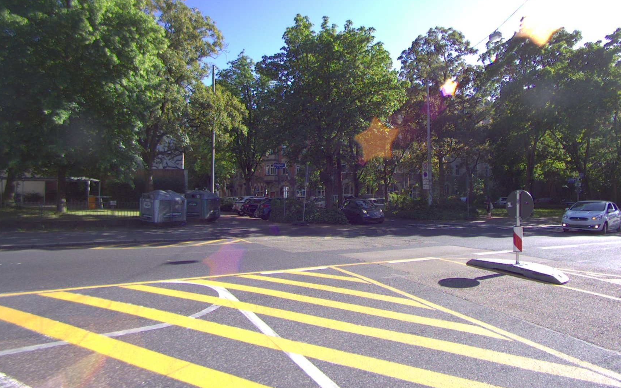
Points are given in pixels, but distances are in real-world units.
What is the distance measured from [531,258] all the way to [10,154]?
18.1 meters

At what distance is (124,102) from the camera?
16.2 m

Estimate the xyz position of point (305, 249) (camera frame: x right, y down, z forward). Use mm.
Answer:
(-130, 1483, 9954)

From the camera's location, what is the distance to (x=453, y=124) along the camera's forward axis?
84.6ft

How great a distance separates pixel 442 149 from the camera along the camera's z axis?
28.9 metres

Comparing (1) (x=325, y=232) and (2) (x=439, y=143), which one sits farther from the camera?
(2) (x=439, y=143)

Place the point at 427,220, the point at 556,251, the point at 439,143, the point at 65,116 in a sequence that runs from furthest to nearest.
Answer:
the point at 439,143 → the point at 427,220 → the point at 65,116 → the point at 556,251

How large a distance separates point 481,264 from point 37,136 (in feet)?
55.5

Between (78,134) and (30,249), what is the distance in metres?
7.24

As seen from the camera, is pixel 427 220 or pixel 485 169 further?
pixel 485 169

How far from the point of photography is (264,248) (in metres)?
9.99

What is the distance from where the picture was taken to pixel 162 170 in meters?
36.0

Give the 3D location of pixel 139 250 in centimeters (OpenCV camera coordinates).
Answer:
(-465, 148, 981)

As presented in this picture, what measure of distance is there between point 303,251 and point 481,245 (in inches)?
210

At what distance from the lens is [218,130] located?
25506 millimetres

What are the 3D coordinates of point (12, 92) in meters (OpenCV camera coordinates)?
(-12.31, -4.05, 15.03)

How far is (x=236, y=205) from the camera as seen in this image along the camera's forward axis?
28.8 meters

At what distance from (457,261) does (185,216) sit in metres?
14.3

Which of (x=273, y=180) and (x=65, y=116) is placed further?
(x=273, y=180)

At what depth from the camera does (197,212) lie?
18125mm

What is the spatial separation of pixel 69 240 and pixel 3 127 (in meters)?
6.41

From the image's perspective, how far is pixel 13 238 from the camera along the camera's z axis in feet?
38.2

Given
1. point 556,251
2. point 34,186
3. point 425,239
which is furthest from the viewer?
point 34,186
